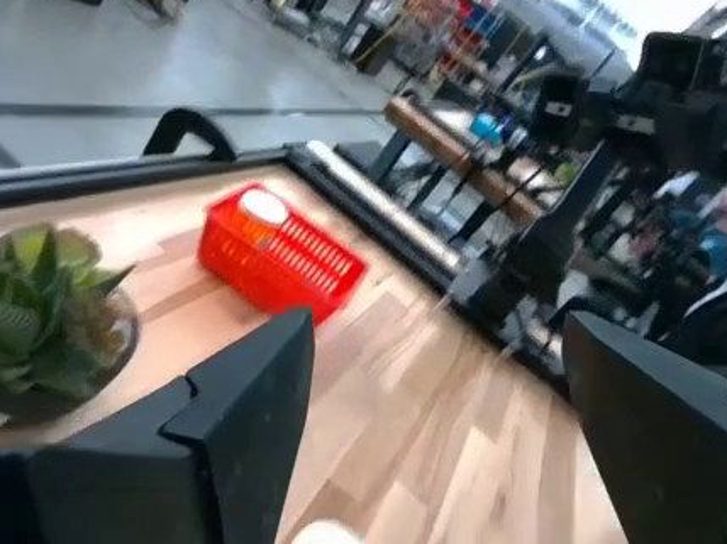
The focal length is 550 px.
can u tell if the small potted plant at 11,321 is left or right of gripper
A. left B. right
A
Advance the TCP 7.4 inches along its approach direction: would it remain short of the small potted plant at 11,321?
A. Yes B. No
B
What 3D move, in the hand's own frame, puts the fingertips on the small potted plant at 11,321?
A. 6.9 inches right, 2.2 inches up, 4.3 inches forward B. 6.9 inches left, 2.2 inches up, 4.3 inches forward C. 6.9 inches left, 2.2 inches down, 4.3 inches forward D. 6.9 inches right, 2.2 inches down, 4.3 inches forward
C
